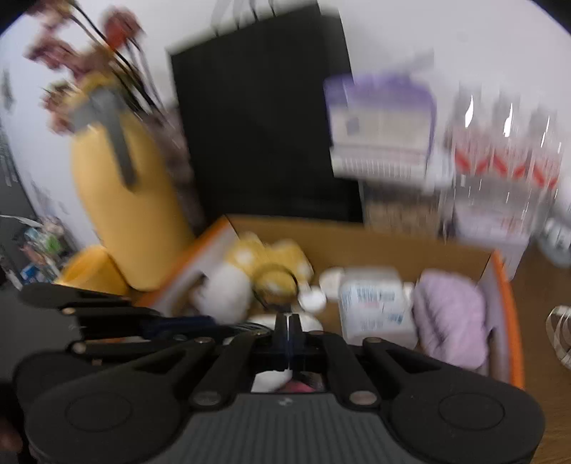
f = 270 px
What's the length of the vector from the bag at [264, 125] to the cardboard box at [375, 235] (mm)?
Around 191 mm.
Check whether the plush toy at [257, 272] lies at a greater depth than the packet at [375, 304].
Yes.
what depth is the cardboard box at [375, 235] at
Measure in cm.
Around 26.5 cm.
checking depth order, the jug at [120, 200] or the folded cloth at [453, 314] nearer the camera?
The folded cloth.
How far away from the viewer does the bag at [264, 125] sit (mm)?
Around 305 mm.
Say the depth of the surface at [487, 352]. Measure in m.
Around 0.174 m.
